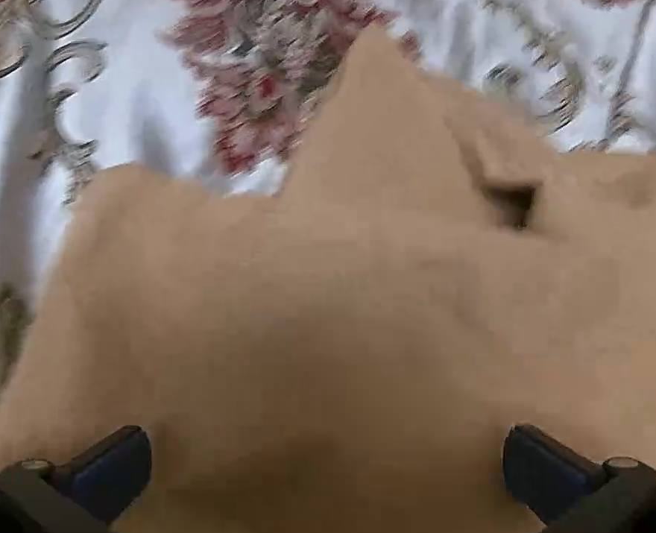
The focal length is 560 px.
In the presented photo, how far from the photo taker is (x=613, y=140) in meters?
0.276

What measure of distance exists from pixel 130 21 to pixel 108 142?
0.072 m

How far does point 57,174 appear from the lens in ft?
0.697

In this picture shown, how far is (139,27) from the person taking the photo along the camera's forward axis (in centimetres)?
25.2

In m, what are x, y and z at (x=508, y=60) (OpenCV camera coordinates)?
(0.111, -0.129, 0.315)

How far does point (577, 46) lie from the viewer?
0.326 metres

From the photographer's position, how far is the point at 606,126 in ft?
0.934

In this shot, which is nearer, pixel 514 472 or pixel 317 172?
pixel 514 472

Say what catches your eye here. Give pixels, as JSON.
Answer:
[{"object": "tan garment", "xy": [395, 317]}]

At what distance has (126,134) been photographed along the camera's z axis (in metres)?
0.237

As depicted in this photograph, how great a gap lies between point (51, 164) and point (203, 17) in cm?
11.3

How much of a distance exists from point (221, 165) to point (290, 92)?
5.7cm

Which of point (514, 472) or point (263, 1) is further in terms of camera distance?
point (263, 1)

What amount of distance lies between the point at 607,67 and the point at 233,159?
246 mm

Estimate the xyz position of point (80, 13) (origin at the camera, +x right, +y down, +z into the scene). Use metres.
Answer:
(-0.126, -0.131, 0.244)

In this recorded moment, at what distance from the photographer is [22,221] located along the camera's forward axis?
192 mm

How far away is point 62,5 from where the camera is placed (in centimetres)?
24.2

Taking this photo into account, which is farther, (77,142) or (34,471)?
(77,142)
